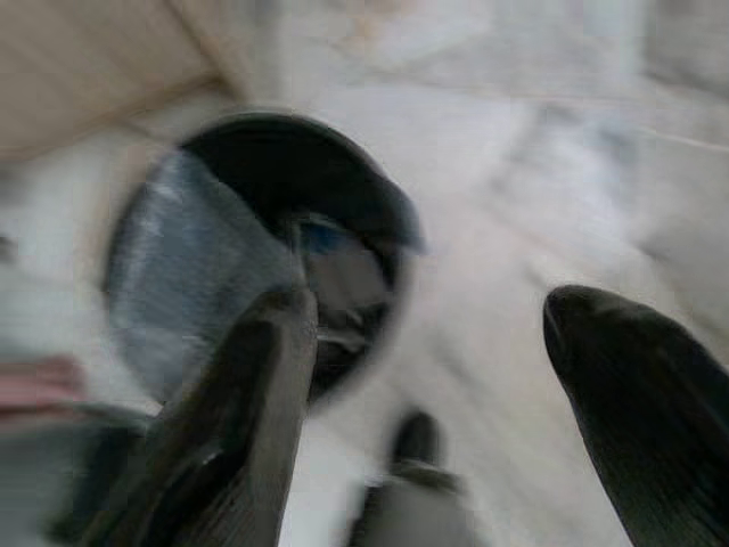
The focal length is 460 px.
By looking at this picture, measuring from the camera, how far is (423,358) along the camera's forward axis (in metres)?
0.635

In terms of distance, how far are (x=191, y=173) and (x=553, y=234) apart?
473 mm

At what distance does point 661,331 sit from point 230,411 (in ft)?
0.201

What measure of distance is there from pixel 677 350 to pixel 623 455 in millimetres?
21

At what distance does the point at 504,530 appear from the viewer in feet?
1.942

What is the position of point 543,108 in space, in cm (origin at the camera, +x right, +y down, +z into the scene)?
(26.2, -22.9, 67.1)

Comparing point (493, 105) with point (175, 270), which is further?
point (493, 105)

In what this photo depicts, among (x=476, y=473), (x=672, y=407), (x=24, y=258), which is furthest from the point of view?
(x=24, y=258)

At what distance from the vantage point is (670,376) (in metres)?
0.062

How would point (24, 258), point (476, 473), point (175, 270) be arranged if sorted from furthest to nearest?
point (24, 258), point (476, 473), point (175, 270)

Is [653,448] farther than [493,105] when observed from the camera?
No

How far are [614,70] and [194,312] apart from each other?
25.70 inches

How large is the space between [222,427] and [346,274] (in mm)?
587

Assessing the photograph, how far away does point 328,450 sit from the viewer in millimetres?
633

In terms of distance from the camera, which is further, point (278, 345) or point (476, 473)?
point (476, 473)

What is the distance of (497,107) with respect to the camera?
68.0cm

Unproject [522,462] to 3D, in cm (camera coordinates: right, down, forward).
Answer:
(20.7, 25.1, 60.1)

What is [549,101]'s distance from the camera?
0.671 meters

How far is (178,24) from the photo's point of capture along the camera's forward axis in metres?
0.620

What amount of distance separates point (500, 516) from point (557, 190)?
441 mm

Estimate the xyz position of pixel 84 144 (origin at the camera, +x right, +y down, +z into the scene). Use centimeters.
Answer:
(-50.8, -22.6, 85.6)

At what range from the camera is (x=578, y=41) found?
676 millimetres

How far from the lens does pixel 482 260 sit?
64.9 centimetres
